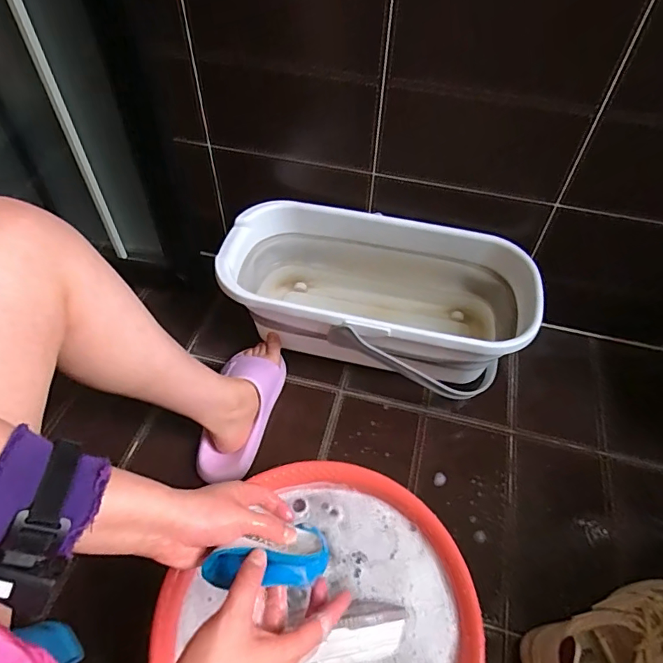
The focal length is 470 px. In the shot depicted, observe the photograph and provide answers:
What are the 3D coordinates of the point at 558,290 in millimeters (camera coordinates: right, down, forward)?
(421, -76, 871)

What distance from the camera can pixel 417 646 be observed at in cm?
53.3

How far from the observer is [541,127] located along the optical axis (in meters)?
0.68

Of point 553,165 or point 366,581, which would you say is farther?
point 553,165

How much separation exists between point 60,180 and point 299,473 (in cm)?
103.9

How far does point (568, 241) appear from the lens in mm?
798

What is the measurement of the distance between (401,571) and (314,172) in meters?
0.65

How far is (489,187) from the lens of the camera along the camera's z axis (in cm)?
76.5

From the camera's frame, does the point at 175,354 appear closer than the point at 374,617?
No

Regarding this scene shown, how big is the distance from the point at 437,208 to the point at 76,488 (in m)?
0.68

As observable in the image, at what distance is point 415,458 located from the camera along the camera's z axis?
0.77m

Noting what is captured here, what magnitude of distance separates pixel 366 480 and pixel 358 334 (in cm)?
21.3

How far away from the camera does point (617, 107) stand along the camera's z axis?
62.9cm

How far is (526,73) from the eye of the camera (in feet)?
2.07

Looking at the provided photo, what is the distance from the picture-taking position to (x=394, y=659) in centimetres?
52.8

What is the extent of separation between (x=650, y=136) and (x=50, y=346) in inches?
30.85

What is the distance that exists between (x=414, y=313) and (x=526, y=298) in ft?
0.67

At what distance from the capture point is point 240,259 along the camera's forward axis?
2.753 feet

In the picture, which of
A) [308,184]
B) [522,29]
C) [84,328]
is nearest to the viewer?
[84,328]

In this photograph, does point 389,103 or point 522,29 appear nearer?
point 522,29

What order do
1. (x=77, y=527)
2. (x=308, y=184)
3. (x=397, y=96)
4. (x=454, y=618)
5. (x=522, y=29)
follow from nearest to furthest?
1. (x=77, y=527)
2. (x=454, y=618)
3. (x=522, y=29)
4. (x=397, y=96)
5. (x=308, y=184)

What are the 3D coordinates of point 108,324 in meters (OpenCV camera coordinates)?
(-0.240, -0.008, 0.506)

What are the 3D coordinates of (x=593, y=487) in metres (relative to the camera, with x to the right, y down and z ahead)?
(0.425, 0.253, 0.763)
